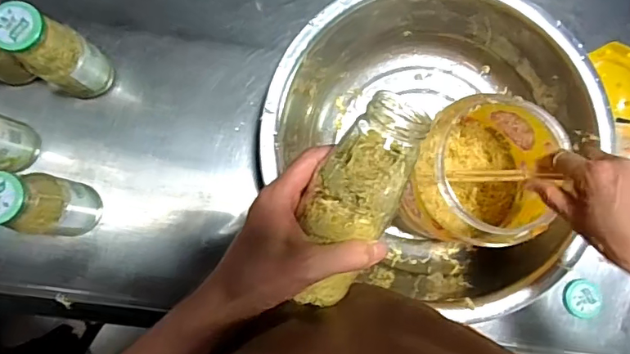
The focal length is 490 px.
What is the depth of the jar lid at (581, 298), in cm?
65.0
